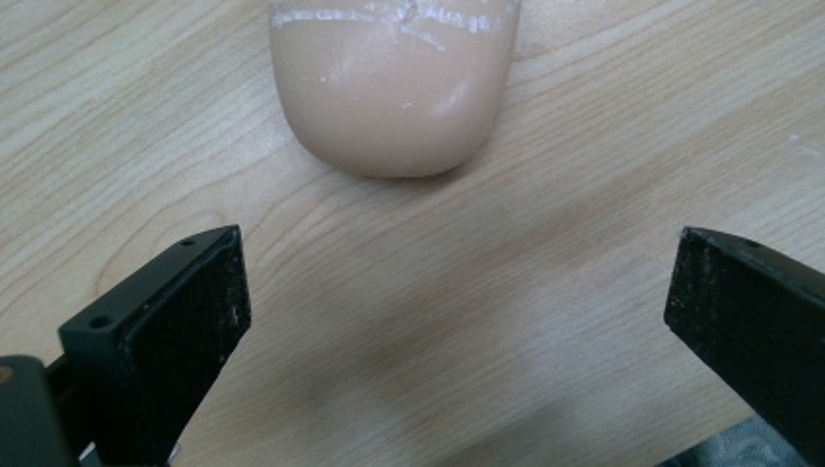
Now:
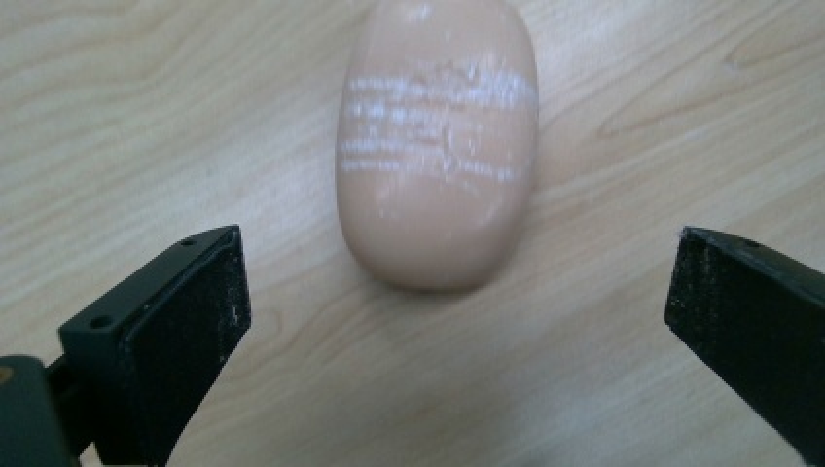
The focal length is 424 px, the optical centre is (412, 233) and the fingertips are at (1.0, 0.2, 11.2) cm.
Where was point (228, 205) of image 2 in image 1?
[152, 88]
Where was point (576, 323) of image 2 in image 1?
[566, 220]
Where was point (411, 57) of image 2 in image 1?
out of view
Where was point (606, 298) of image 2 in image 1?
[603, 189]
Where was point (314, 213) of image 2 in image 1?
[254, 95]
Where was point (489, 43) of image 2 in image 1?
out of view
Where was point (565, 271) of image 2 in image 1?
[556, 157]
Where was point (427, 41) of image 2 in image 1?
out of view
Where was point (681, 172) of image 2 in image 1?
[705, 31]
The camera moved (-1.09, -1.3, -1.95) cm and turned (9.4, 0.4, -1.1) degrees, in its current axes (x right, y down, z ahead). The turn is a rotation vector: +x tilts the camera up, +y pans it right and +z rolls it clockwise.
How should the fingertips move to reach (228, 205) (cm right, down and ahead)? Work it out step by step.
Same point in image 1: (152, 88)
Lens distortion: small
Without the rotation = (152, 88) rotated by (-9.4, -0.4, 1.1) degrees = (161, 157)
Shift in x = 161 - 228 = -67 px
Pixels from centre = 161 - 412 = -251 px
Depth = (focal length × move right - pixels from centre × move ahead) / shift = (424 × (-1.09) - (-251) × (-1.95)) / (-67) = (-462.16 - 489.45) / (-67) = -951.61 / (-67) = 14.2 cm
Right of the camera = (x - centre x) × depth / focal length = (228 - 412) × 14.2 / 424 = -6.2 cm
Down from the camera = (y - centre y) × depth / focal length = (205 - 233) × 14.2 / 424 = -0.9 cm
From the fingertips = (right, down, depth) - fingertips = (-6.2, -0.9, 14.2) - (1.0, 0.2, 11.2) = (-7.2, -1.1, 3.0) cm
Between the fingers? no
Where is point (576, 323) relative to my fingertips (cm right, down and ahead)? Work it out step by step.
Same point in image 1: (566, 220)
Lens distortion: small
Without the rotation = (566, 220) rotated by (-9.4, -0.4, 1.1) degrees = (564, 293)
Shift in y = 293 - 323 = -30 px
Pixels from centre = 293 - 233 = 60 px
Depth = (focal length × move down - pixels from centre × move ahead) / shift = (424 × (-1.3) - 60 × (-1.95)) / (-30) = (-551.2 - (-117)) / (-30) = -434.2 / (-30) = 14.5 cm
Right of the camera = (x - centre x) × depth / focal length = (576 - 412) × 14.5 / 424 = 5.6 cm
Down from the camera = (y - centre y) × depth / focal length = (323 - 233) × 14.5 / 424 = 3.1 cm
From the fingertips = (right, down, depth) - fingertips = (5.6, 3.1, 14.5) - (1.0, 0.2, 11.2) = (4.6, 2.9, 3.3) cm
Between the fingers? no
